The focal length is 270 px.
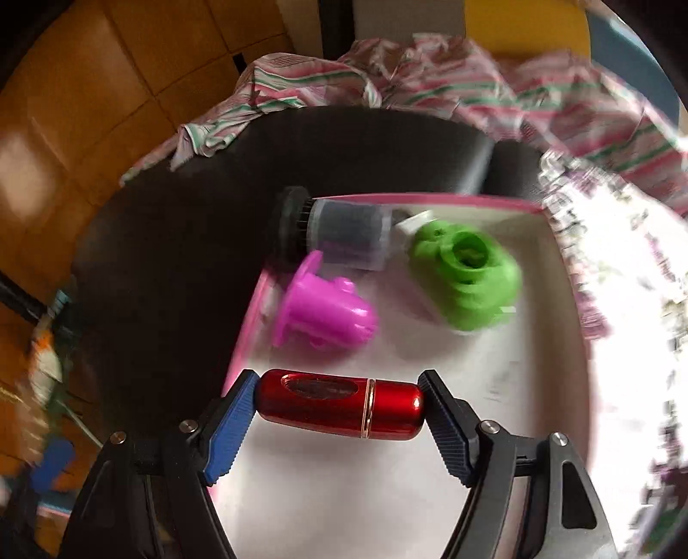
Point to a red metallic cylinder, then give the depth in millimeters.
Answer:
(340, 407), 92 millimeters

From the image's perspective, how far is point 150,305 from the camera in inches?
9.12

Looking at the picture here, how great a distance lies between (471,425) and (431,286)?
0.263 feet

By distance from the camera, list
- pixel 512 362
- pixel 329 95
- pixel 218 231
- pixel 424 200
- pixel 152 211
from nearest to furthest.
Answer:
pixel 512 362 < pixel 424 200 < pixel 218 231 < pixel 152 211 < pixel 329 95

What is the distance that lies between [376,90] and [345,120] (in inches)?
5.02

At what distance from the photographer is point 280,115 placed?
39.3 centimetres

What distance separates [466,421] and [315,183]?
253 mm

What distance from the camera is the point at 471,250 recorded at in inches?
4.91

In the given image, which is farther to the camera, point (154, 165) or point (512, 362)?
point (154, 165)

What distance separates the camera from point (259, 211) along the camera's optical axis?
0.828 ft

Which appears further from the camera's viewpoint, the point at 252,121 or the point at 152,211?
the point at 252,121

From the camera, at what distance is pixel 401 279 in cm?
16.8

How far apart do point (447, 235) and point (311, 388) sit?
0.336 feet

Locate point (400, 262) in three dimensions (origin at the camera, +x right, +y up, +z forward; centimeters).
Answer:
(4.2, 2.6, 17.4)

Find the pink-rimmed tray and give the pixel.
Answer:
(572, 302)

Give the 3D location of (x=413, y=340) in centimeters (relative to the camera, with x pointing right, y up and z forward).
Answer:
(4.3, -2.3, 14.8)

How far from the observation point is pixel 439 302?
0.424ft

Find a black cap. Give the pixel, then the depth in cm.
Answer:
(292, 225), 14.9 cm

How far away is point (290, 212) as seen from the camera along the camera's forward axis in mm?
149

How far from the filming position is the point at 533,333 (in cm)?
12.9
